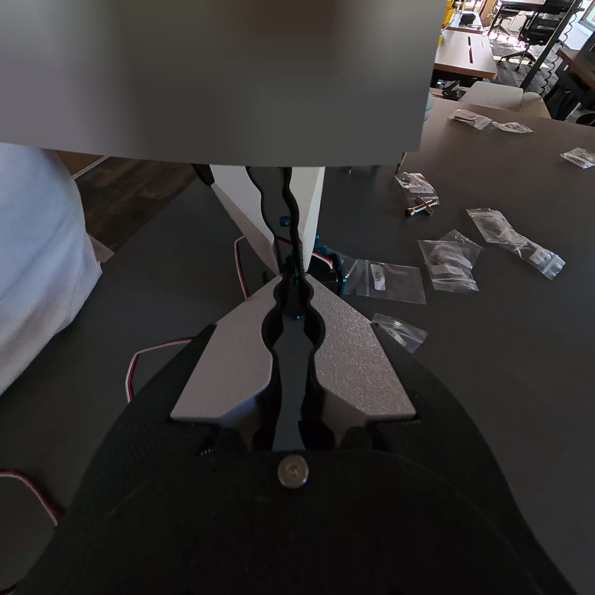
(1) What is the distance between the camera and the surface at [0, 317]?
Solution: The surface at [0, 317] appears at a camera distance of 5.7 inches.
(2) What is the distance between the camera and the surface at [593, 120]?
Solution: The surface at [593, 120] appears at a camera distance of 72.4 inches.
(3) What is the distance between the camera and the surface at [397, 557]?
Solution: The surface at [397, 557] appears at a camera distance of 1.6 inches.
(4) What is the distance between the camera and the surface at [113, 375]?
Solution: The surface at [113, 375] appears at a camera distance of 6.7 inches.
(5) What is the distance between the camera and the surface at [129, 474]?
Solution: The surface at [129, 474] appears at a camera distance of 2.1 inches.
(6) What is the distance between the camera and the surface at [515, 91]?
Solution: The surface at [515, 91] appears at a camera distance of 46.9 inches.
